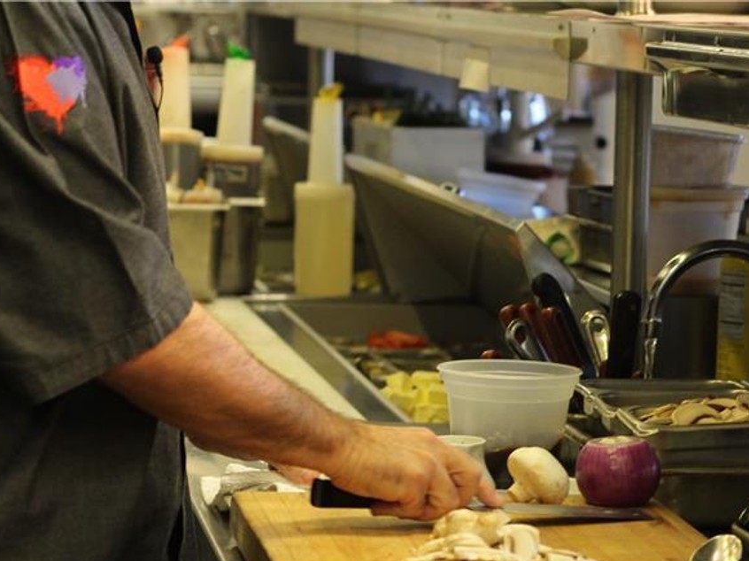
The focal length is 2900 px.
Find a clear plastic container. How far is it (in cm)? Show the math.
Position in the image: (509, 400)
Edge pixels: (446, 395), (567, 405)
Apparent size = √((567 - 446)² + (405 - 395)²) = 121 px
True size ≈ 12.3 cm
Depth = focal length × true size / apparent size = 2900 × 12.3 / 121 = 294.8 cm
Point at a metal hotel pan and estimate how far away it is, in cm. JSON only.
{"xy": [717, 434], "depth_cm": 281.1}
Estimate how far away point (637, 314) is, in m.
3.254
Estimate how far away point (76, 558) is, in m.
2.471
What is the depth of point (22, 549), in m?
2.445
